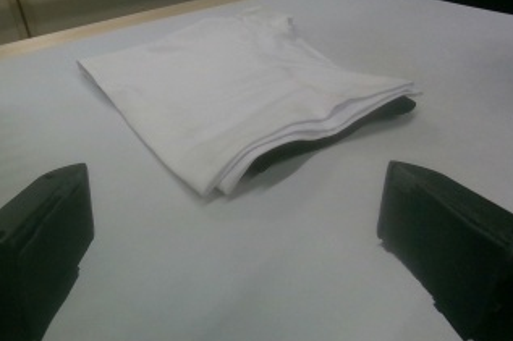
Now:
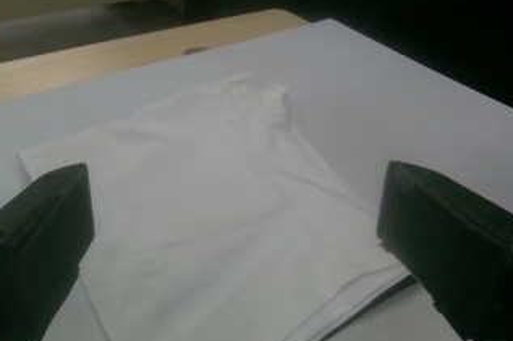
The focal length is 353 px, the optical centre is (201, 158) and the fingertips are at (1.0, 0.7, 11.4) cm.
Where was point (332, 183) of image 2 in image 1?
[328, 64]
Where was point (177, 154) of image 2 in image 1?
[199, 57]
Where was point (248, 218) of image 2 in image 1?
[256, 85]
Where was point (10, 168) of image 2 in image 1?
[73, 75]
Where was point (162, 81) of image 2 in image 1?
[186, 21]
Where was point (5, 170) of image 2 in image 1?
[68, 76]
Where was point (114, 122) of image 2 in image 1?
[149, 44]
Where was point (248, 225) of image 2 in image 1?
[256, 88]
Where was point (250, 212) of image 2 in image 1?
[258, 82]
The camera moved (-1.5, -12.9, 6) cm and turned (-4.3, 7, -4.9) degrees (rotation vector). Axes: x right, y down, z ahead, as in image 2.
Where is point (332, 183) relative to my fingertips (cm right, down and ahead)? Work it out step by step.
Same point in image 1: (328, 64)
Lens distortion: small
Corrected for the turn = (328, 64) rotated by (4.3, -7, 4.9) degrees = (292, 48)
Parallax in y = 48 - 183 = -135 px
Pixels from centre = 48 - 158 = -110 px
Depth = (focal length × move down - pixels from centre × move ahead) / parallax = (353 × (-12.9) - (-110) × 6) / (-135) = (-4553.7 - (-660)) / (-135) = -3893.7 / (-135) = 28.8 cm
Right of the camera = (x - centre x) × depth / focal length = (332 - 201) × 28.8 / 353 = 10.7 cm
Down from the camera = (y - centre y) × depth / focal length = (183 - 158) × 28.8 / 353 = 2.0 cm
Offset = (right, down, depth) - fingertips = (10.7, 2.0, 28.8) - (1.0, 0.7, 11.4) = (9.7, 1.3, 17.4) cm
Is that point where the fingertips would close? no
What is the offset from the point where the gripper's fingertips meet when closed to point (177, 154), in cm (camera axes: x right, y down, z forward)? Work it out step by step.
Same point in image 1: (199, 57)
Lens distortion: small
Corrected for the turn = (199, 57) rotated by (4.3, -7, 4.9) degrees = (165, 25)
Parallax in y = 25 - 154 = -129 px
Pixels from centre = 25 - 158 = -133 px
Depth = (focal length × move down - pixels from centre × move ahead) / parallax = (353 × (-12.9) - (-133) × 6) / (-129) = (-4553.7 - (-798)) / (-129) = -3755.7 / (-129) = 29.1 cm
Right of the camera = (x - centre x) × depth / focal length = (177 - 201) × 29.1 / 353 = -2.0 cm
Down from the camera = (y - centre y) × depth / focal length = (154 - 158) × 29.1 / 353 = -0.3 cm
Offset = (right, down, depth) - fingertips = (-2.0, -0.3, 29.1) - (1.0, 0.7, 11.4) = (-3.0, -1.0, 17.7) cm
Is that point where the fingertips would close? no
